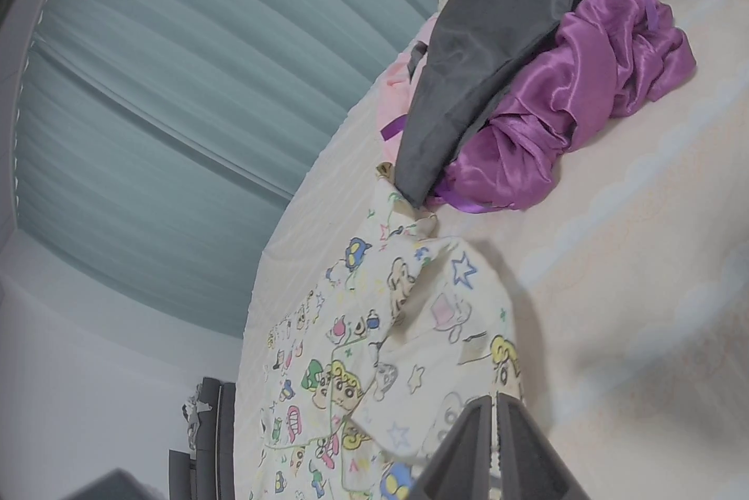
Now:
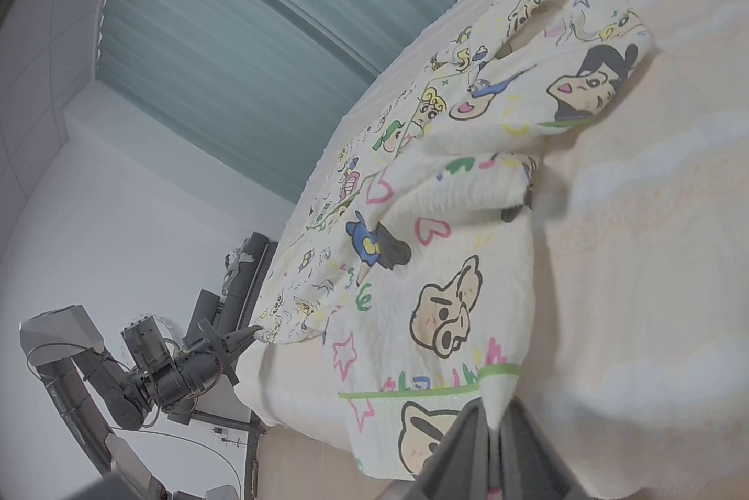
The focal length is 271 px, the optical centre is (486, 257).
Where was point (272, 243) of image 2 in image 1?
[226, 388]
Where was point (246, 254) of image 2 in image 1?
[202, 402]
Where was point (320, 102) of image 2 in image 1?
[237, 235]
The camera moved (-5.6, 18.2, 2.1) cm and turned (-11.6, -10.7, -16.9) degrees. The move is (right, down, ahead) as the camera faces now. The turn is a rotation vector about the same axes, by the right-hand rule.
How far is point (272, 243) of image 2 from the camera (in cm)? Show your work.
In image 1: (226, 388)
Lens distortion: too large to triangulate
Depth ≈ 199.1 cm
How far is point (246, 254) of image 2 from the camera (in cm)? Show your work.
In image 1: (202, 402)
Lens distortion: too large to triangulate
Depth ≈ 178.5 cm
